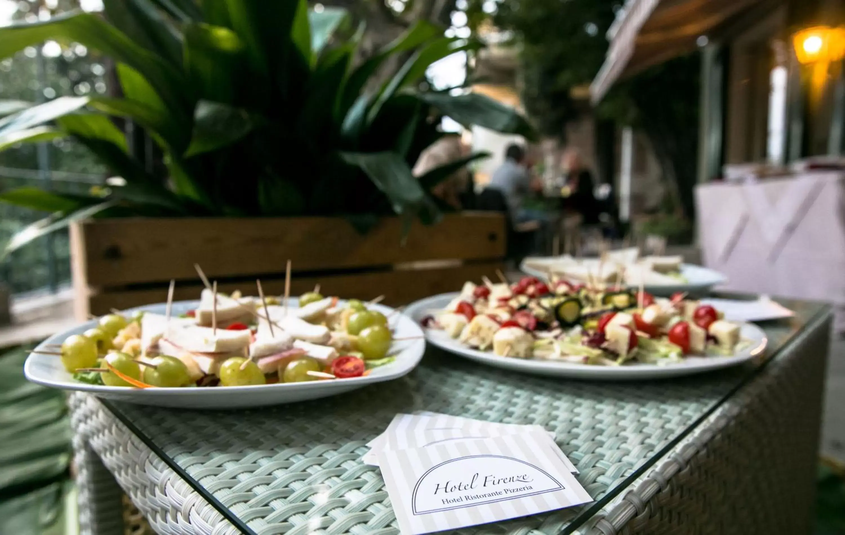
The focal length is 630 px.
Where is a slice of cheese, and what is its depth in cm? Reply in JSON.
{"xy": [209, 339], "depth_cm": 53.1}
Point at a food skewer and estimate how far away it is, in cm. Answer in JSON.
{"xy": [214, 309], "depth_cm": 53.5}
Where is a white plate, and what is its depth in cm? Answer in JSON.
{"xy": [230, 394], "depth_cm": 46.3}
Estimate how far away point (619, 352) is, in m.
0.604
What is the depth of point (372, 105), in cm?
110.1
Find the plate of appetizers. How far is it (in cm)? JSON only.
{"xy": [230, 352], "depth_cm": 52.4}
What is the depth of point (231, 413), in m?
0.504
